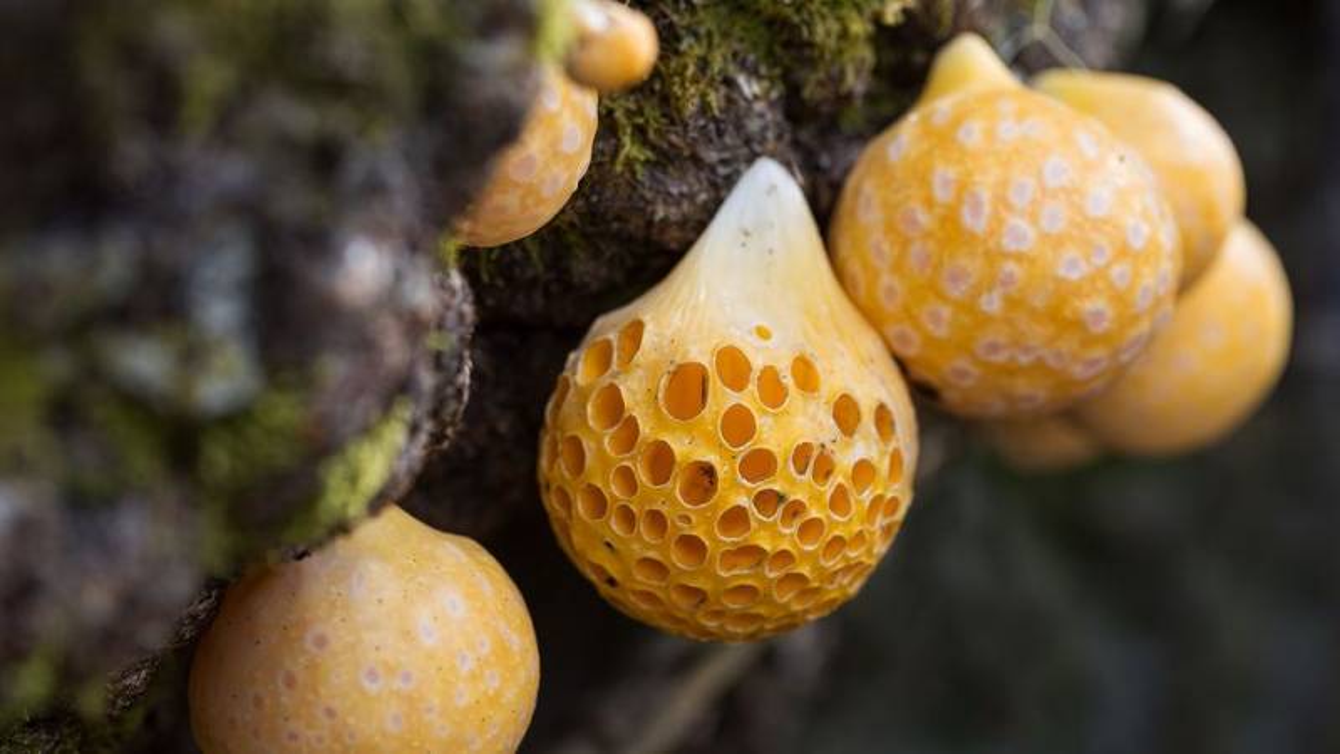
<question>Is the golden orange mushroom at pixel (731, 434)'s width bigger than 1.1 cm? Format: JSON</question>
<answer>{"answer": true}</answer>
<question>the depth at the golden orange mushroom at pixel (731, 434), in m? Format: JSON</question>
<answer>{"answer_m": 0.137}</answer>
